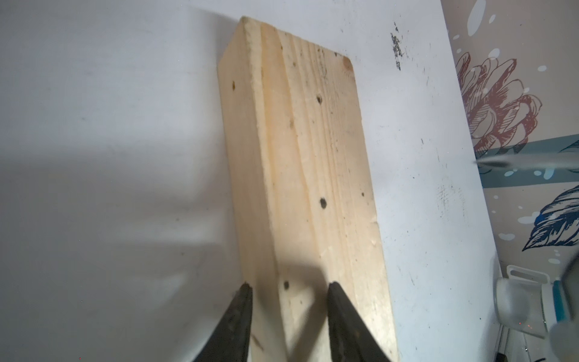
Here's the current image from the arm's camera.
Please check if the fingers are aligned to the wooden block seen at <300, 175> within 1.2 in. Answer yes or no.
no
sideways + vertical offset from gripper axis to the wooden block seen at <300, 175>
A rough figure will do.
right: 1 cm, up: 5 cm
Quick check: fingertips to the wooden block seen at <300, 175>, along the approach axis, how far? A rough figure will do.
approximately 2 cm
